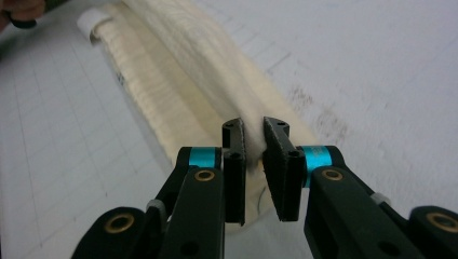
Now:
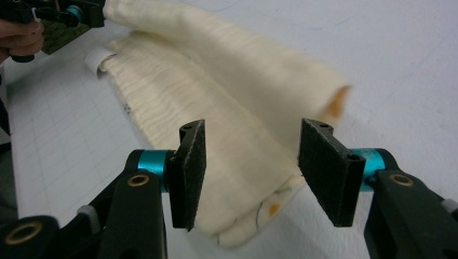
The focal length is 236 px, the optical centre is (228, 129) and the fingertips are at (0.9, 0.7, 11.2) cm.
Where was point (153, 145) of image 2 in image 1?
[148, 118]
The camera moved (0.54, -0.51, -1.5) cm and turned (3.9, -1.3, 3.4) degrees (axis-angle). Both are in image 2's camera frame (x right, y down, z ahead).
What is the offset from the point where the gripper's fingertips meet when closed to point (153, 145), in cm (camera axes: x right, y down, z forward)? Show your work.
Same point in image 1: (148, 118)
Lens distortion: small
Corrected for the turn = (148, 118) rotated by (-3.9, 1.3, -3.4) degrees = (154, 139)
Shift in y = 139 − 145 = -6 px, too small to triangulate
Depth ≈ 19.6 cm
Right of the camera = (x − centre x) × depth / focal length = (153 − 228) × 19.6 / 236 = -6.2 cm
Down from the camera = (y − centre y) × depth / focal length = (145 − 129) × 19.6 / 236 = 1.3 cm
From the fingertips = (right, down, depth) − fingertips = (-6.2, 1.3, 19.6) − (0.9, 0.7, 11.2) = (-7.1, 0.6, 8.4) cm
Would the fingertips close on that exact spot? no
